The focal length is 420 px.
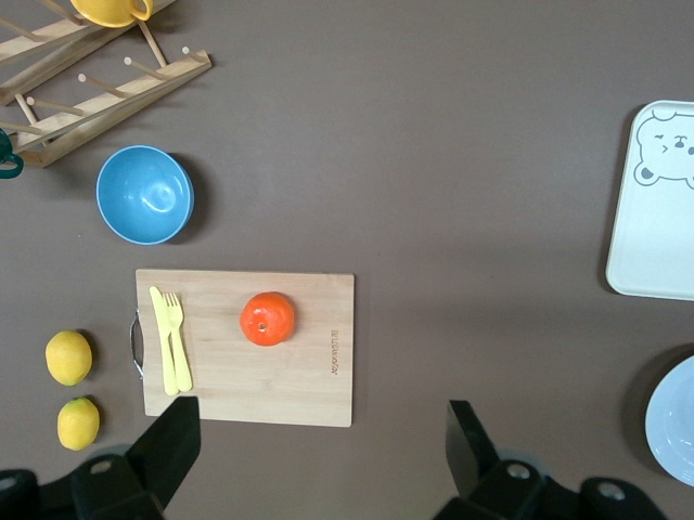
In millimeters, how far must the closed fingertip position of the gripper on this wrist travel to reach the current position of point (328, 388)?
495

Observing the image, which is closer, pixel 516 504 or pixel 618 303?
pixel 516 504

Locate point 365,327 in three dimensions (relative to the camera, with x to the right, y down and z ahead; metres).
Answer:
(0.023, 0.095, 0.636)

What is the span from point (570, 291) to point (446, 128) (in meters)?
0.298

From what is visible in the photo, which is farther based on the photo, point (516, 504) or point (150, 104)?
point (150, 104)

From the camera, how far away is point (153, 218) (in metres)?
0.613

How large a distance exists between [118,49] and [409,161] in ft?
1.472

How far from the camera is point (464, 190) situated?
1.959 ft

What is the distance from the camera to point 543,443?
64.5cm

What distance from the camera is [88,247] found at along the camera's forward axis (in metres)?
0.644

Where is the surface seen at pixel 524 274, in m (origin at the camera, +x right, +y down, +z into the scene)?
(0.253, 0.015, 0.609)

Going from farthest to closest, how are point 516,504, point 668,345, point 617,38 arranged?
point 668,345 → point 617,38 → point 516,504

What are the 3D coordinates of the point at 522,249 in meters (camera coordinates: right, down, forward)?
(0.248, -0.022, 0.604)

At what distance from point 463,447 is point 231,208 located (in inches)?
21.87

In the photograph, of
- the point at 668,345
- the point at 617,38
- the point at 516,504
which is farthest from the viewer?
the point at 668,345

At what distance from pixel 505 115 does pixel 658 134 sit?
0.207m

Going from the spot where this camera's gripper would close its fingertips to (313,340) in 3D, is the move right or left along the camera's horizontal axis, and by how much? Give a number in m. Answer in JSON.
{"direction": "left", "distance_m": 0.044}

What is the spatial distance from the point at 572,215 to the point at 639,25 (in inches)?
10.18

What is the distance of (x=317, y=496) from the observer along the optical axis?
2.237ft

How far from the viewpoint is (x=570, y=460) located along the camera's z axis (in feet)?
2.123

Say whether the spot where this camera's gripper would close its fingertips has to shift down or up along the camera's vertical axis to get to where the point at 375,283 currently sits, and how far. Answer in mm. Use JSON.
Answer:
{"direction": "up", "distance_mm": 35}

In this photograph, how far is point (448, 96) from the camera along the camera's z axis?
0.580 metres

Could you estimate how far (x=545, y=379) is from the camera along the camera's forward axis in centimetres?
63.0

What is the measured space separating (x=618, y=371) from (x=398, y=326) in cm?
33.5

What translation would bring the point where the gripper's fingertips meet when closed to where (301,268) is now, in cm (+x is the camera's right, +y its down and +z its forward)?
(-6.2, -5.7, 46.4)

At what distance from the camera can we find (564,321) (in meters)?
0.615

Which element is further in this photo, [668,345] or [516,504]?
[668,345]
